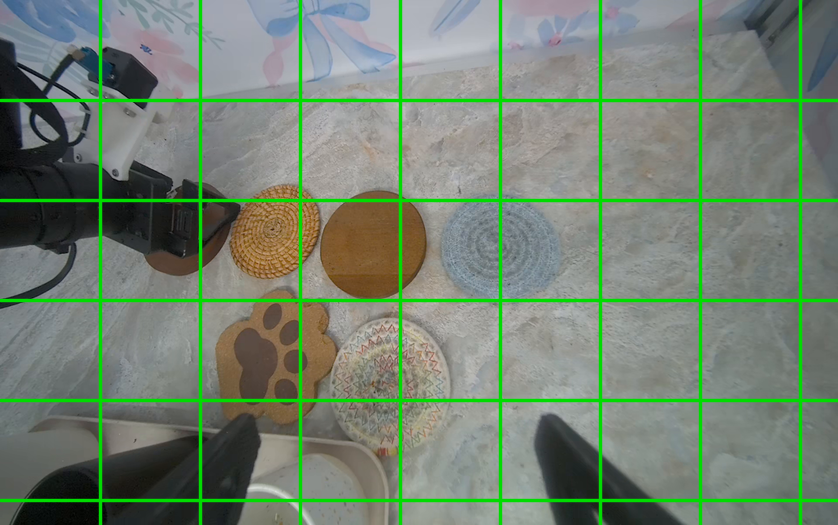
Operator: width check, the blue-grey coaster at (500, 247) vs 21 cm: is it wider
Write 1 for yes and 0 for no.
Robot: 0
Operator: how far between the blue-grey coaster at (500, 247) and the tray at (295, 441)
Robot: 25 cm
